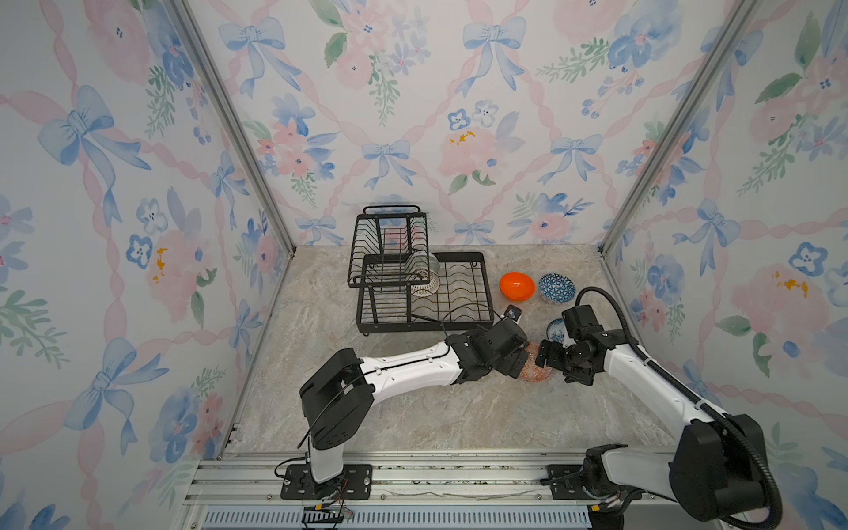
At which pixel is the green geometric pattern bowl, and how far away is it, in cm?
(432, 262), 109.6 cm
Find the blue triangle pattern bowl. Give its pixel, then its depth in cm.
(554, 288), 109.3 cm
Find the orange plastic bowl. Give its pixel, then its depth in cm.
(514, 286), 108.0 cm
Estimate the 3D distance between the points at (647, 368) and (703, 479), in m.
0.165
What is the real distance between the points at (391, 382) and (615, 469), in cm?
47.6
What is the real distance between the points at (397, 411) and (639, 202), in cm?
98.4
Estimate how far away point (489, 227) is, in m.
1.193
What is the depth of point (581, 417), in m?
0.853
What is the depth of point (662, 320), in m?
0.964
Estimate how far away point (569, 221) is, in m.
1.173
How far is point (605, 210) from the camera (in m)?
1.129
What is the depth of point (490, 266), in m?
1.176
